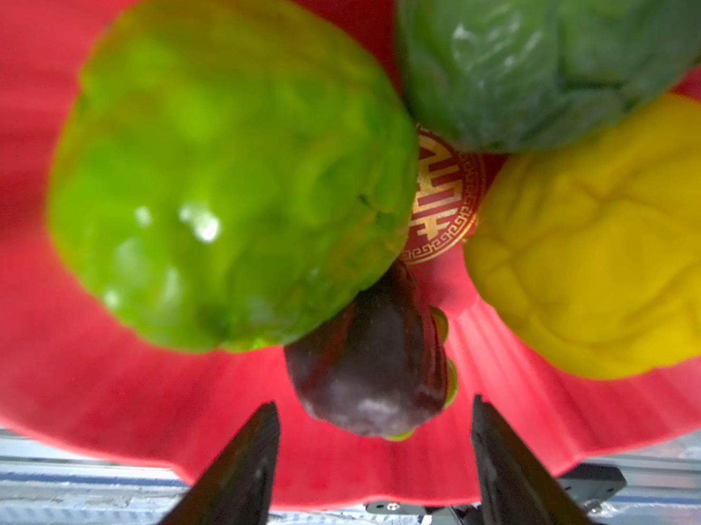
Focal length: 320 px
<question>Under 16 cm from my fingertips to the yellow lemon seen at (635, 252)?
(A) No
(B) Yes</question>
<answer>B</answer>
